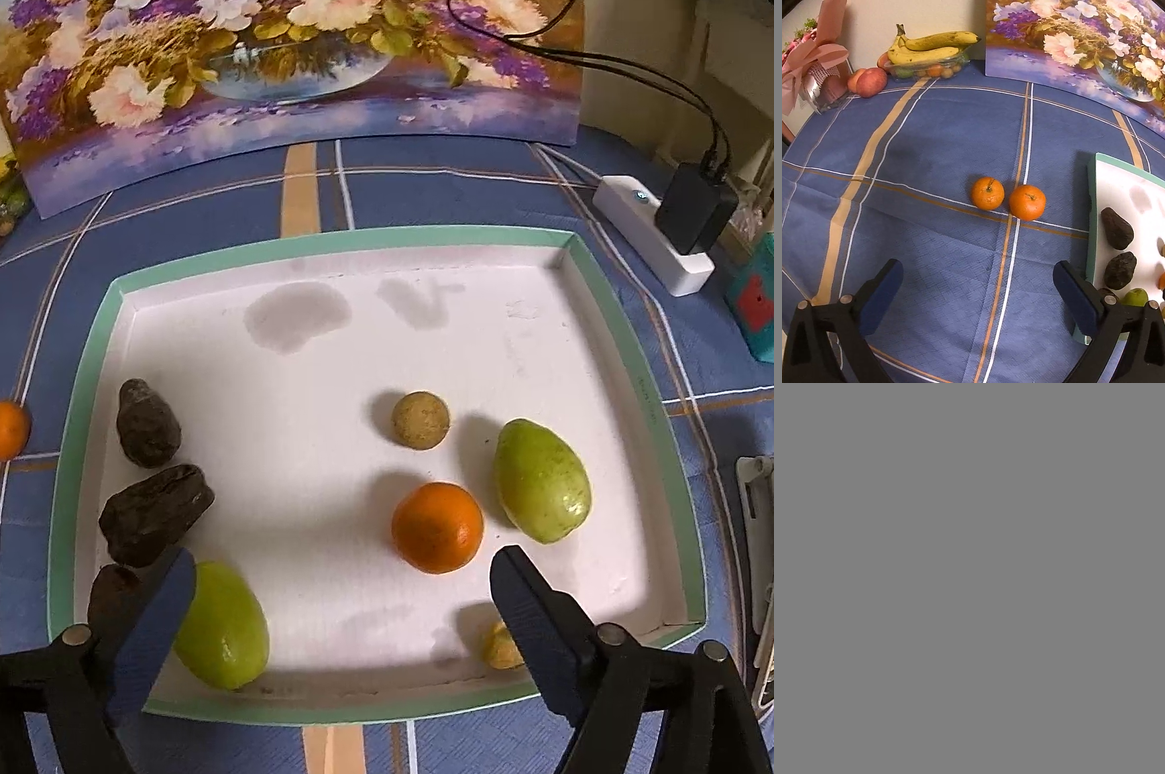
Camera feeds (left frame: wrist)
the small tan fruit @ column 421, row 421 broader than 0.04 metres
no
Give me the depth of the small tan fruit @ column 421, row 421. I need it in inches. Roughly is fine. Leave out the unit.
7
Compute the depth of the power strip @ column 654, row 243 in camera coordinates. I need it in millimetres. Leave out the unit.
215
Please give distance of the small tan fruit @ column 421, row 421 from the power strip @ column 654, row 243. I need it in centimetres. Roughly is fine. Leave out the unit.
25
